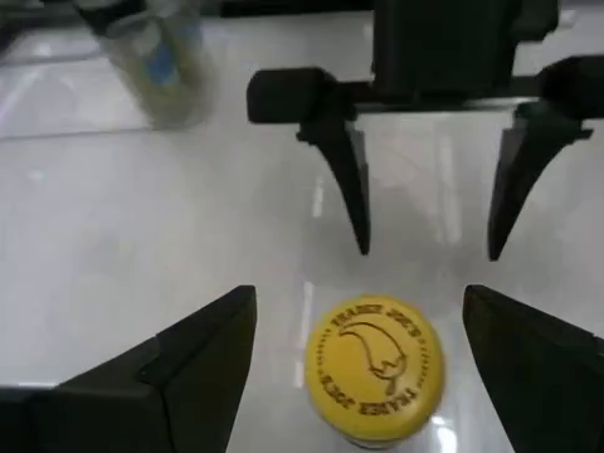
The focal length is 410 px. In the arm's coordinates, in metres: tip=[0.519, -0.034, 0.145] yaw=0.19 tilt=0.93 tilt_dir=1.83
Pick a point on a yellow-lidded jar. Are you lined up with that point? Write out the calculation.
Yellow-lidded jar: pixel (378, 359)
Spot straight below the gripper: (363, 338)
Offset right in the image ≈ 0.005 m
Offset up in the image ≈ -0.007 m
Image right, in the arm's axes = (cos(yaw), sin(yaw)) = (cos(0.19), sin(0.19)) = (0.982, 0.189)
Image up, in the arm's axes = (-sin(yaw), cos(yaw)) = (-0.189, 0.982)
Move = offset right × image right + offset up × image up = 0.005 × (0.982, 0.189) + (-0.007) × (-0.189, 0.982) = (0.006, -0.006) m
Goal = tip + move = (0.519, -0.034) + (0.006, -0.006) = (0.525, -0.040) m
Distance to move = √(0.006² + (-0.006)²) = 0.008 m
Lined up (within 0.02 m)? 0.008 < 0.02, so yes
